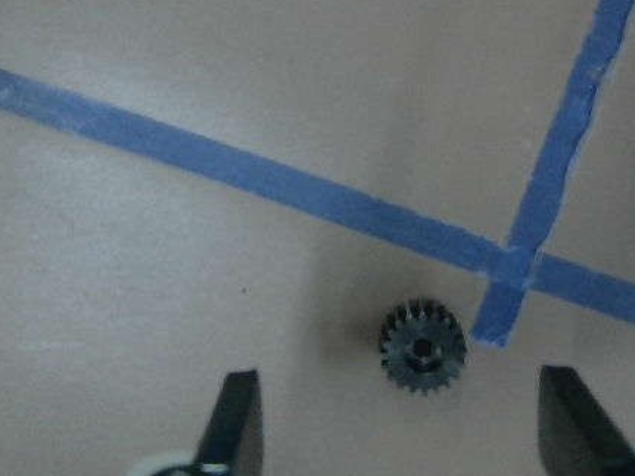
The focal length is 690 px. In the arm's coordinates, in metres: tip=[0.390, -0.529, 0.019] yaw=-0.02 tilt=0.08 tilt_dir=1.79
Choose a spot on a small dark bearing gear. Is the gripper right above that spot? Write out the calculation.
Small dark bearing gear: pixel (422, 335)
Spot straight below the gripper: (395, 377)
Gap right in the image: about 0.008 m
Gap up in the image: about 0.011 m
Image right, in the arm's axes = (cos(yaw), sin(yaw)) = (cos(-0.02), sin(-0.02)) = (1.000, -0.020)
Image up, in the arm's axes = (-sin(yaw), cos(yaw)) = (0.020, 1.000)
Move = gap right * image right + gap up * image up = 0.008 * (1.000, -0.020) + 0.011 * (0.020, 1.000) = (0.008, 0.011) m
New position = tip + move = (0.390, -0.529) + (0.008, 0.011) = (0.398, -0.518) m
Distance to move = sqrt(0.008^2 + 0.011^2) = 0.014 m
Lined up (within 0.02 m)? 0.014 < 0.02, so yes
